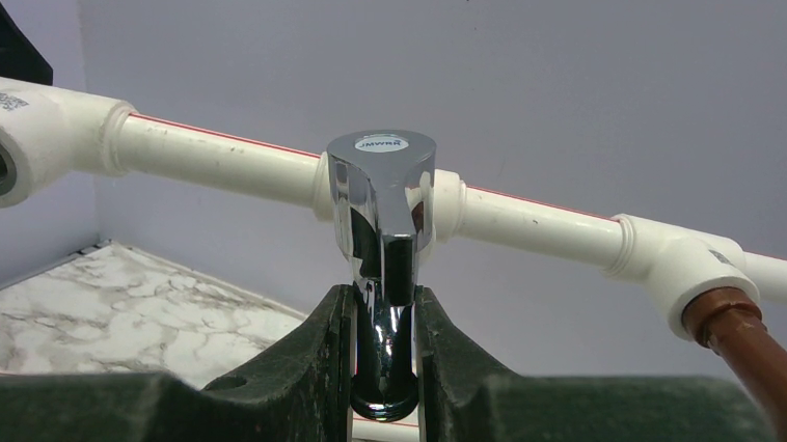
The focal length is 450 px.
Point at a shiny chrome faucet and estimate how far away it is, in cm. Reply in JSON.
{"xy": [379, 159], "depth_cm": 11.7}
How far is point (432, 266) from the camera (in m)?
0.64
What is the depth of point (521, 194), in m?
0.56
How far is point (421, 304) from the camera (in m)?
0.12
